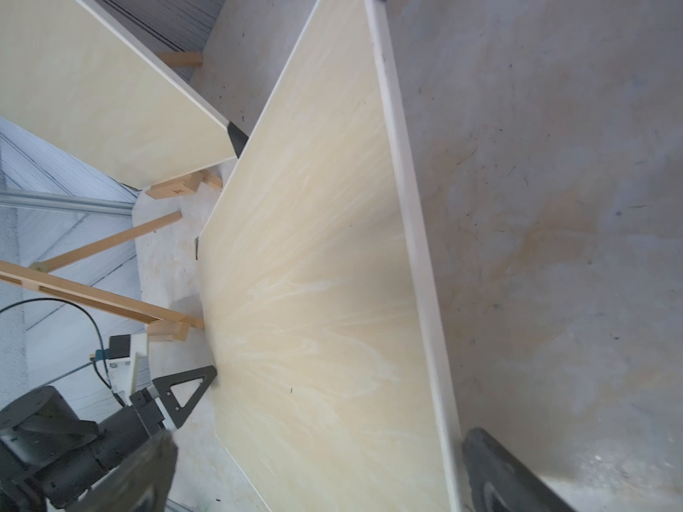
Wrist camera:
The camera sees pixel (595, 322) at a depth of 6.2 inches.
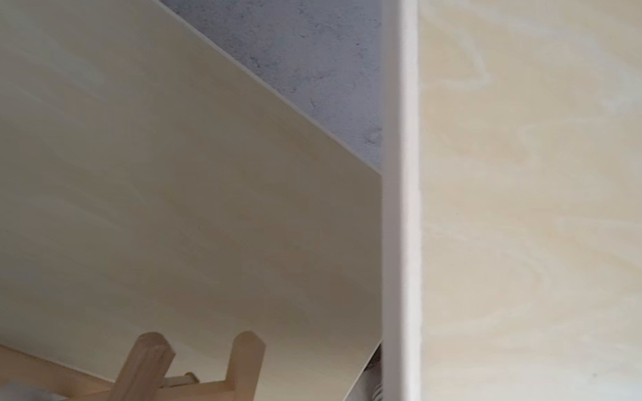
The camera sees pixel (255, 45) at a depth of 21.5 inches.
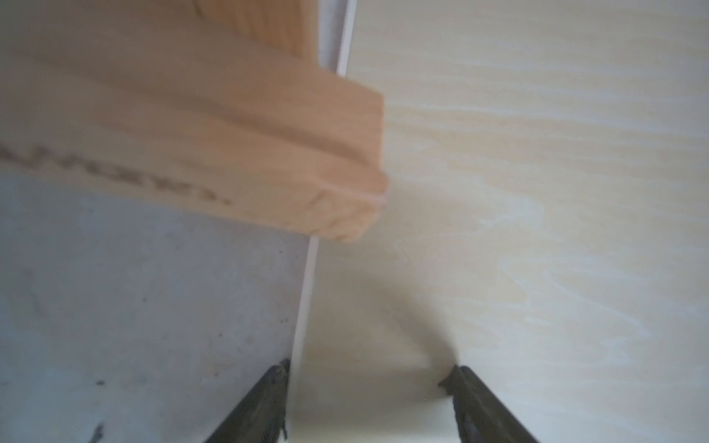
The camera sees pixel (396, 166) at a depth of 3.7 inches.
